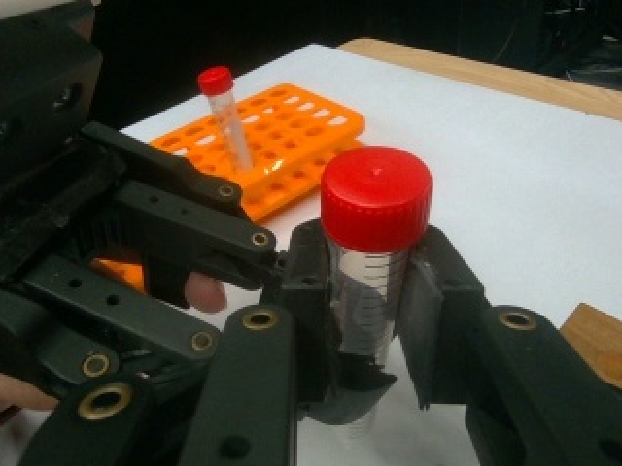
distance camera to the tube at 368,282: 76 millimetres
distance camera to the surface at 37,247: 102 millimetres
distance camera to the surface at 549,187: 313 millimetres
distance camera to the surface at 129,105: 1036 millimetres
distance camera to the surface at 556,51: 1621 millimetres
distance camera to the surface at 224,117: 281 millimetres
depth at the surface at 2,385: 112 millimetres
viewer distance to the surface at 619,84: 1574 millimetres
